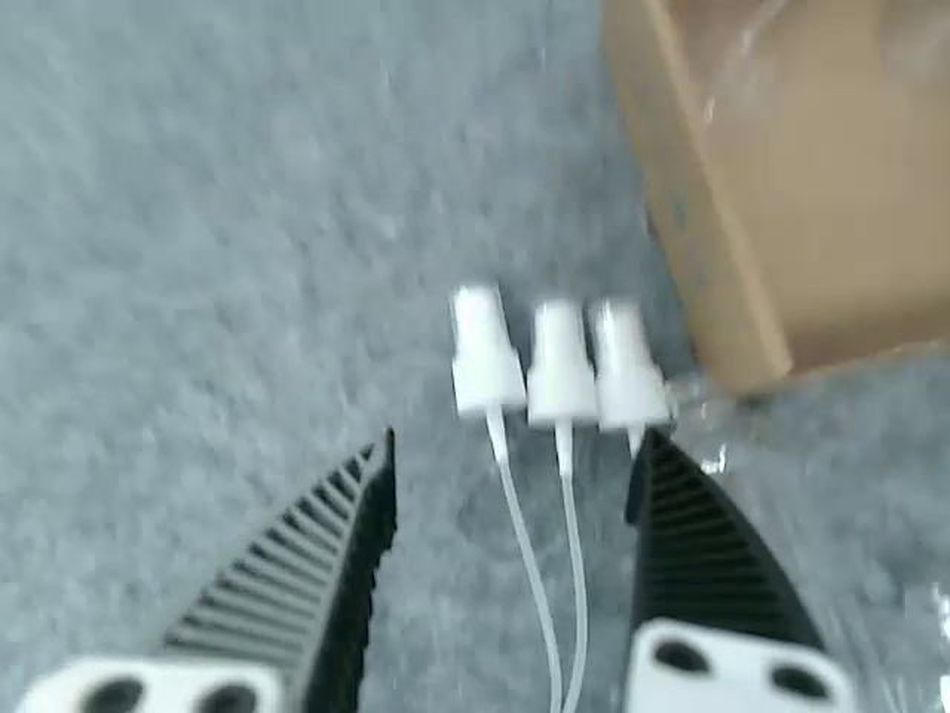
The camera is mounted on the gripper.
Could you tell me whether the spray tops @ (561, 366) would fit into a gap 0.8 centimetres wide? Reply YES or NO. NO
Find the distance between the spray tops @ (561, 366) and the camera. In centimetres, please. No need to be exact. Around 20 centimetres
